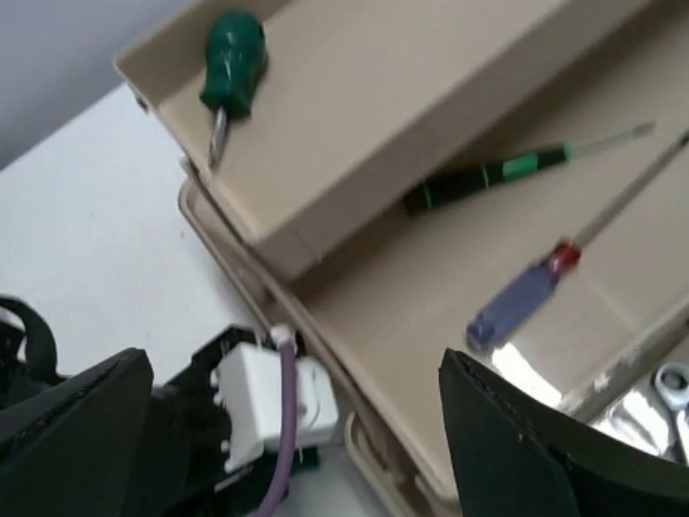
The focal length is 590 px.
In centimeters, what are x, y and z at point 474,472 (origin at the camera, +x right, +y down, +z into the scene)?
(2.7, 4.5, 12.0)

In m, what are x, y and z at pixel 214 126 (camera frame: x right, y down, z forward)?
(-0.073, -0.074, 0.332)

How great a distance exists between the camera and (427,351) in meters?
0.311

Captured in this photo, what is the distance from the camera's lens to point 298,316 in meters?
0.296

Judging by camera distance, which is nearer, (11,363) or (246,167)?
(11,363)

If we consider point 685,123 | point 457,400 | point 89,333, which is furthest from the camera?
point 89,333

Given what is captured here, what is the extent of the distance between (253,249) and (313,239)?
0.031 meters

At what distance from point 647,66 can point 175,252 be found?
1.343ft

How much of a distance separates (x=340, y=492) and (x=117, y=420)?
32.3cm

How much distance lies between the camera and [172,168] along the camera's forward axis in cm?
61.2

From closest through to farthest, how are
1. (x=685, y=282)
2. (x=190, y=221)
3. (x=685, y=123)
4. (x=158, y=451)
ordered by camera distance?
1. (x=158, y=451)
2. (x=685, y=282)
3. (x=685, y=123)
4. (x=190, y=221)

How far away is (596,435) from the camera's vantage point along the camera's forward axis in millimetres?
94

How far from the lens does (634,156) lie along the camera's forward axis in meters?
0.335

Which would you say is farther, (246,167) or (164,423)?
(246,167)

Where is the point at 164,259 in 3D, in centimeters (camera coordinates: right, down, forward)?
(-17.4, 0.2, 55.9)

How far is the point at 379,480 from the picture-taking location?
1.026ft

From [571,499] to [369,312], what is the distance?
0.844 ft

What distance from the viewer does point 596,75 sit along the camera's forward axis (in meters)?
0.367

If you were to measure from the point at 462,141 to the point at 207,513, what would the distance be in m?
0.253

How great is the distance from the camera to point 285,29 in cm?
36.7

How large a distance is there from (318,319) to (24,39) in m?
0.543

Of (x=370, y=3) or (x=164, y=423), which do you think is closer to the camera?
(x=164, y=423)

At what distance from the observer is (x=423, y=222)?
0.350 m
